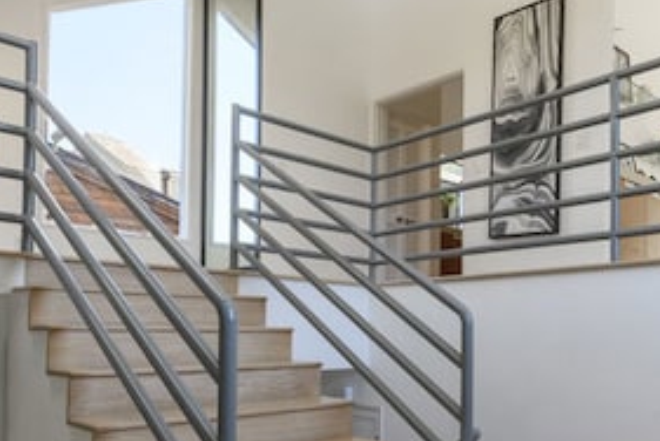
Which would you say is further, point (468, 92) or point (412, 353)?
point (468, 92)

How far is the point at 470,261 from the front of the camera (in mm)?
5230

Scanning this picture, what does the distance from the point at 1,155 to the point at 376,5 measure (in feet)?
10.4

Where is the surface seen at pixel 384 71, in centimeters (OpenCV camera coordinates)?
(50, -128, 599)

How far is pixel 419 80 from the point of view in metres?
5.61

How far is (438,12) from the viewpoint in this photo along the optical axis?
552cm

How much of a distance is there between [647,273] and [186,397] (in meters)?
1.83

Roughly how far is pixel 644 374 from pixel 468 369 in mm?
789

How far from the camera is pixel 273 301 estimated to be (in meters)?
3.65

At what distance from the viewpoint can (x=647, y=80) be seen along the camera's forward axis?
19.8 feet

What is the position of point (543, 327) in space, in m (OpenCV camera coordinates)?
(0.99, 0.49, 3.08)

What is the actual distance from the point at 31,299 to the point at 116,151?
338 cm

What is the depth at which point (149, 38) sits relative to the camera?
6271 millimetres

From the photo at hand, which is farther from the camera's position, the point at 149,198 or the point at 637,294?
the point at 149,198

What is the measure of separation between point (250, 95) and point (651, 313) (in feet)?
12.4

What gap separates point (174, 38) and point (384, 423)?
3934mm

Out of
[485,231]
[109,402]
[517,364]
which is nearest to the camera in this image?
[109,402]

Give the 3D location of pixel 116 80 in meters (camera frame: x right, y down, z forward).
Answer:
(-1.66, -1.14, 6.10)

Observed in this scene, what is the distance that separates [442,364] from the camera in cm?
357

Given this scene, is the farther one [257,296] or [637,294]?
[257,296]

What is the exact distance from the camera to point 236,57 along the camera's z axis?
19.4ft

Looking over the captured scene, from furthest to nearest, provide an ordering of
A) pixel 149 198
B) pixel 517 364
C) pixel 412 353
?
pixel 149 198
pixel 412 353
pixel 517 364

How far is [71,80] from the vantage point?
5953 millimetres
